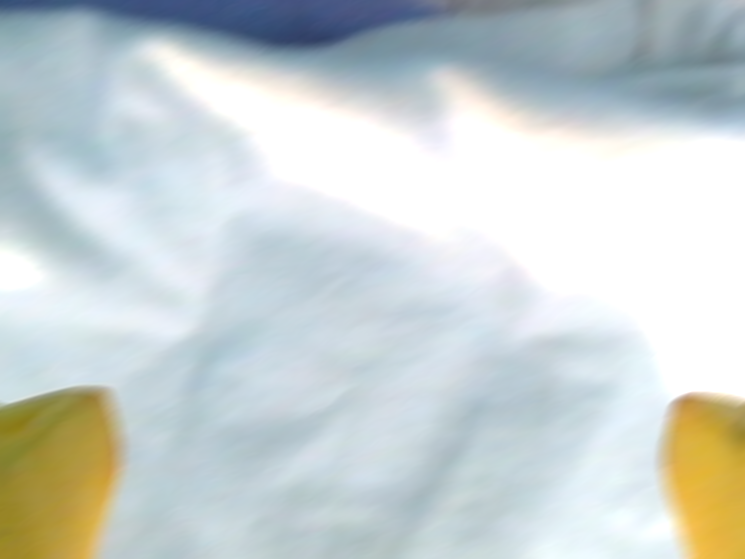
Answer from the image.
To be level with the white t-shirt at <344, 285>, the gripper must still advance 52 mm.
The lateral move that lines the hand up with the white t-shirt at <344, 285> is 9 mm to the left.
